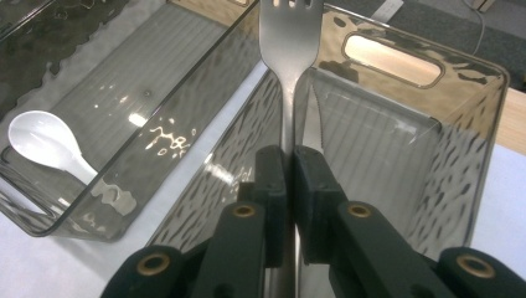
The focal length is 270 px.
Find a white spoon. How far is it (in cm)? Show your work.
Pixel: (42, 139)
Opposite edges: (46, 165), (64, 123)
Apparent span = sqrt((64 - 46)^2 + (165 - 123)^2) = 46 px
True span: about 4.0 cm
Depth = focal length * true span / apparent span = 270 * 4.0 / 46 = 23.5 cm
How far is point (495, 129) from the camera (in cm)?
17.3
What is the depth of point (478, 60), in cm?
19.7
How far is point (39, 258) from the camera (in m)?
0.217
